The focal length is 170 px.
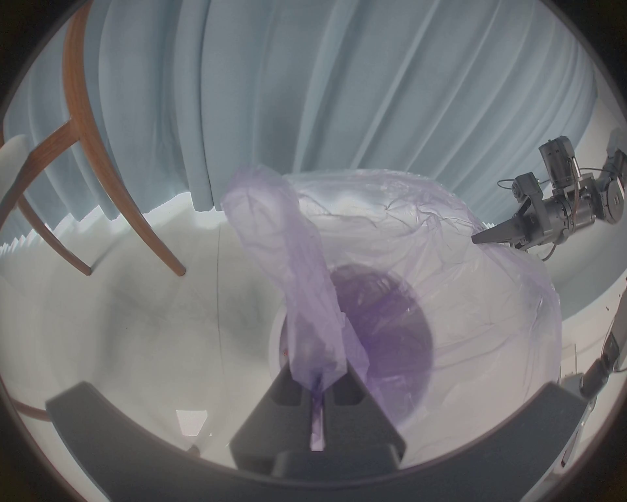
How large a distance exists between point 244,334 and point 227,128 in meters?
0.46

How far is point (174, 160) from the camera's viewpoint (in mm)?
363

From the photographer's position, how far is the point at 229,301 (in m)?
0.38

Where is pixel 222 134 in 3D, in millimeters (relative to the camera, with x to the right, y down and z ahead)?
(-199, -259, 298)

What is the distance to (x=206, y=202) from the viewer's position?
0.42m

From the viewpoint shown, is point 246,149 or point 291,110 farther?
point 246,149

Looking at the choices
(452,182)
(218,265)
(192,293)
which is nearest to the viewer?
(192,293)

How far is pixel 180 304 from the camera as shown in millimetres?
333

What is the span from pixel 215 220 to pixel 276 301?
32.2 centimetres

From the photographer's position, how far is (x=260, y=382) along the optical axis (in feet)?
0.98

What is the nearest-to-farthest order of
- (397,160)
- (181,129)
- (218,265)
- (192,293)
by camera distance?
(181,129) < (192,293) < (218,265) < (397,160)

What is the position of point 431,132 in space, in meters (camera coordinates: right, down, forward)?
(0.361, -0.360, 0.377)

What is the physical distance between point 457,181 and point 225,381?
43.52 inches

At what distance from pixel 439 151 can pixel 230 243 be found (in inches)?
31.19

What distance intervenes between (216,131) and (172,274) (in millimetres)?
363

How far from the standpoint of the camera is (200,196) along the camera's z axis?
15.75 inches

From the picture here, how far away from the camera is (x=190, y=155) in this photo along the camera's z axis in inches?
11.77

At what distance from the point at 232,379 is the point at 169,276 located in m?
0.30

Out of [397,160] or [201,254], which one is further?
[397,160]

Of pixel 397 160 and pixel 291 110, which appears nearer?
pixel 291 110

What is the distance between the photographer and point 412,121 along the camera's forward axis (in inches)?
15.09

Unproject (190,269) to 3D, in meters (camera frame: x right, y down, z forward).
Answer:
(-0.323, 0.046, 0.385)

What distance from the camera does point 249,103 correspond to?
29.0cm
